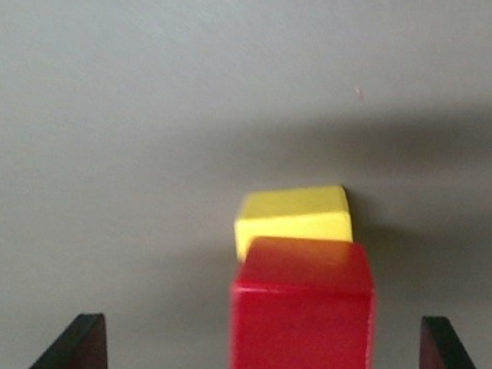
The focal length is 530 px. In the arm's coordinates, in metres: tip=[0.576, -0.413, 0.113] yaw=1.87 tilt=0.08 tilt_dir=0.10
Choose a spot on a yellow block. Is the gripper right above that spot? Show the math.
Yellow block: pixel (314, 212)
Where the gripper would land: (270, 288)
Offset right in the image ≈ 0.017 m
Offset up in the image ≈ 0.010 m
Image right, in the arm's axes = (cos(yaw), sin(yaw)) = (cos(1.87), sin(1.87)) = (-0.295, 0.956)
Image up, in the arm's axes = (-sin(yaw), cos(yaw)) = (-0.956, -0.295)
Move = offset right · image right + offset up · image up = 0.017 · (-0.295, 0.956) + 0.010 · (-0.956, -0.295) = (-0.015, 0.013) m
Target = tip + move = (0.576, -0.413) + (-0.015, 0.013) = (0.561, -0.400) m
Length of the move = √((-0.015)² + 0.013²) = 0.01985 m
Lined up (within 0.02 m)? 0.01985 < 0.02, so yes
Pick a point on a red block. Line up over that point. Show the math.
Red block: pixel (304, 299)
Where the gripper would land: (270, 288)
Offset right in the image ≈ 0.012 m
Offset up in the image ≈ -0.003 m
Image right, in the arm's axes = (cos(yaw), sin(yaw)) = (cos(1.87), sin(1.87)) = (-0.295, 0.956)
Image up, in the arm's axes = (-sin(yaw), cos(yaw)) = (-0.956, -0.295)
Move = offset right · image right + offset up · image up = 0.012 · (-0.295, 0.956) + (-0.003) · (-0.956, -0.295) = (-0.001, 0.012) m
Target = tip + move = (0.576, -0.413) + (-0.001, 0.012) = (0.575, -0.401) m
Length of the move = √((-0.001)² + 0.012²) = 0.012 m
Already lined up (within 0.02 m)? 0.012 < 0.02, so yes
